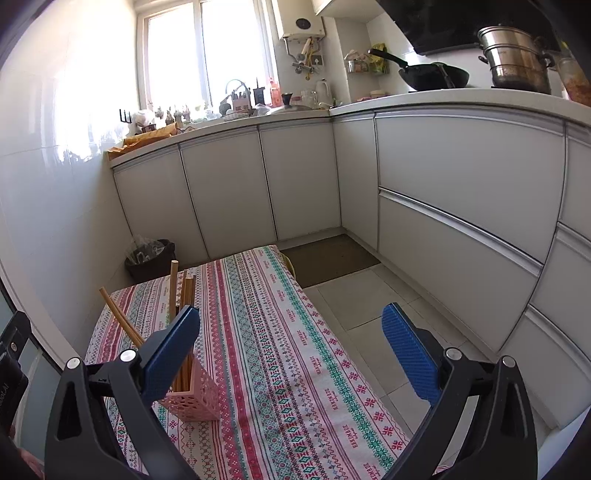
depth of the chopsticks near (174,288): 23.6cm
foreground pick, the surface at (306,364) vs the surface at (340,88): the surface at (306,364)
the surface at (116,341) range from camera: 40.0cm
depth order the surface at (161,240) vs the surface at (316,235) - farther: the surface at (316,235)
the surface at (278,196) depth from viewpoint: 118.4cm
camera depth of the surface at (163,224): 105.7cm
measured distance the chopsticks near (174,288) to the surface at (340,88): 162.7cm
